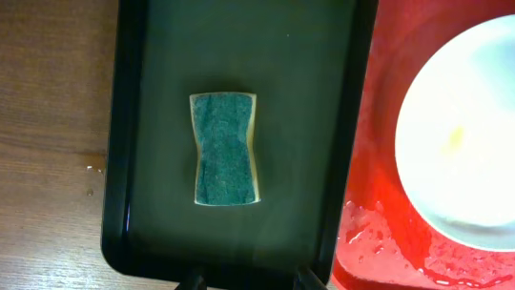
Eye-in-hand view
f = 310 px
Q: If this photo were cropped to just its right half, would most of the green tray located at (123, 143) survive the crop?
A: no
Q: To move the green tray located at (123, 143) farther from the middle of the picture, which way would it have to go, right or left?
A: left
